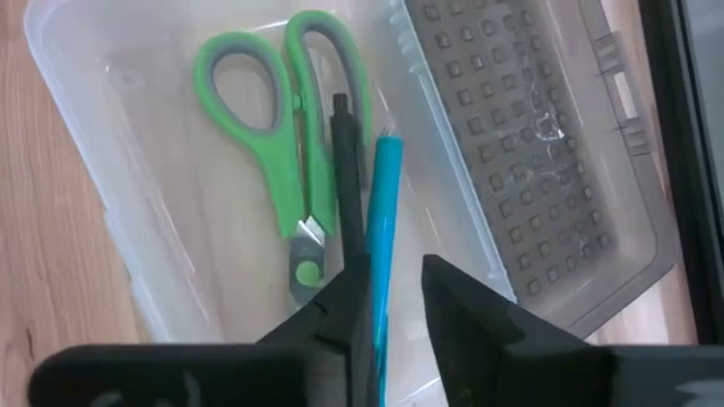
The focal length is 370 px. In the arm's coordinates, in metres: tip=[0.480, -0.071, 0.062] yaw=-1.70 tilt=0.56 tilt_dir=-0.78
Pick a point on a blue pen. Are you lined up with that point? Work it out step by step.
Blue pen: pixel (382, 226)
Where the gripper would land: (338, 256)
Offset right in the picture ≈ 0.017 m
Offset up in the picture ≈ 0.013 m
Picture right, in the arm's axes = (cos(yaw), sin(yaw)) = (cos(-1.70), sin(-1.70)) = (-0.129, -0.992)
Picture up, in the arm's axes = (-sin(yaw), cos(yaw)) = (0.992, -0.129)
Move = offset right × picture right + offset up × picture up = 0.017 × (-0.129, -0.992) + 0.013 × (0.992, -0.129) = (0.011, -0.019) m
Goal = tip + move = (0.480, -0.071) + (0.011, -0.019) = (0.491, -0.090) m
Length of the move = √(0.011² + (-0.019)²) = 0.022 m
Lined up (within 0.02 m)? 0.022 ≥ 0.02, so no
